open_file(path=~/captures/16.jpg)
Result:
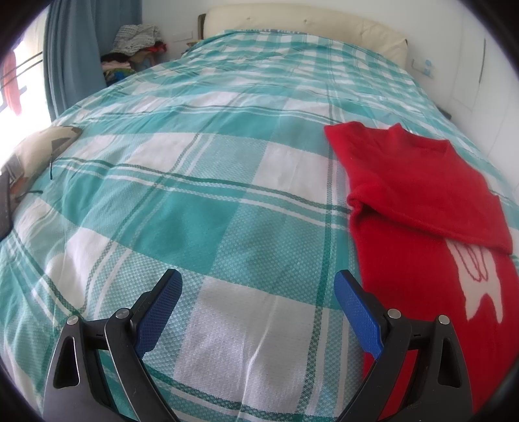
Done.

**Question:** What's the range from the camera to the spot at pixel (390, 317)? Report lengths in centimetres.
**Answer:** I'd estimate 6.2 cm.

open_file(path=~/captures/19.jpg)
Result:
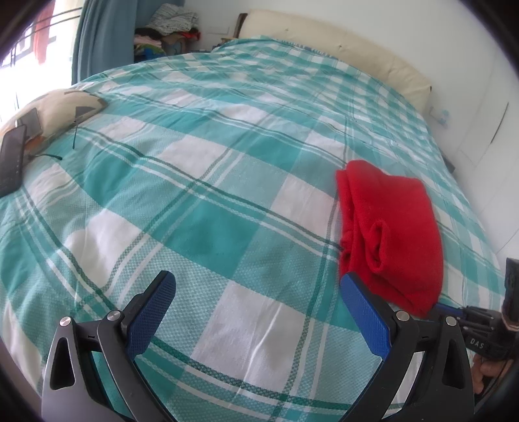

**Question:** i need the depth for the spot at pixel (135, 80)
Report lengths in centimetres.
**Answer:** 44.5 cm or so.

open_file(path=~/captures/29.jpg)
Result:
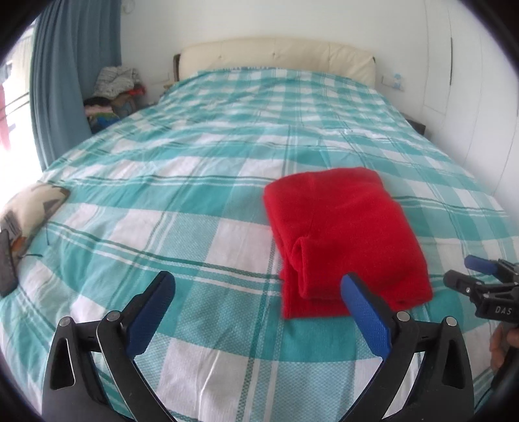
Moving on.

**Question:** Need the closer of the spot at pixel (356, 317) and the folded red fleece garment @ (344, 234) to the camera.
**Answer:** The nearer one is the spot at pixel (356, 317).

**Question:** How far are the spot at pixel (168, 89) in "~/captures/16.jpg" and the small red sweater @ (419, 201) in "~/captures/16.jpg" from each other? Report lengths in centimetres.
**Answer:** The distance is about 57.5 cm.

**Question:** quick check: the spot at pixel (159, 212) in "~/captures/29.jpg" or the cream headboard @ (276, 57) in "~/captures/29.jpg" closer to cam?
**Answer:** The nearer one is the spot at pixel (159, 212) in "~/captures/29.jpg".

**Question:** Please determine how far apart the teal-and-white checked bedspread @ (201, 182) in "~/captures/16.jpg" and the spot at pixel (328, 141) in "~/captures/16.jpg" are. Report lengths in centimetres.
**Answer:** Estimated: 16.5 cm.

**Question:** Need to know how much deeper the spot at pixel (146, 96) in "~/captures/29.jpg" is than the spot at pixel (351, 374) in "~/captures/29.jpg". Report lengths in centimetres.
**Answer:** Close to 145.9 cm.

